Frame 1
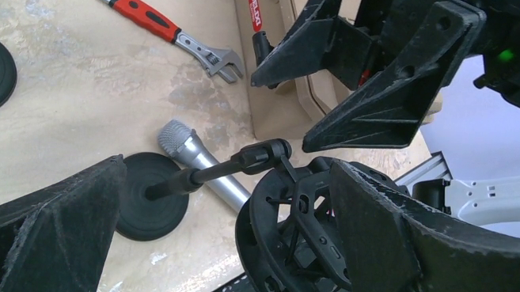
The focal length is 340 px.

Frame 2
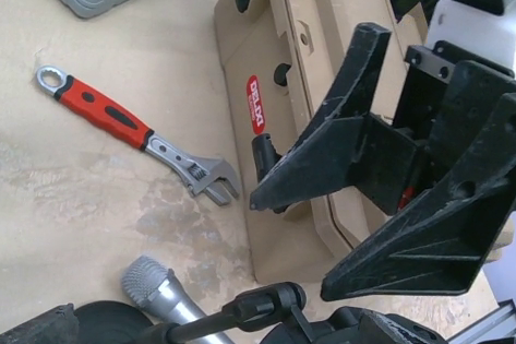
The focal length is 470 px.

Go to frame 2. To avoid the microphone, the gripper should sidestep right.
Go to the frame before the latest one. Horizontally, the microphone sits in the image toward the left.
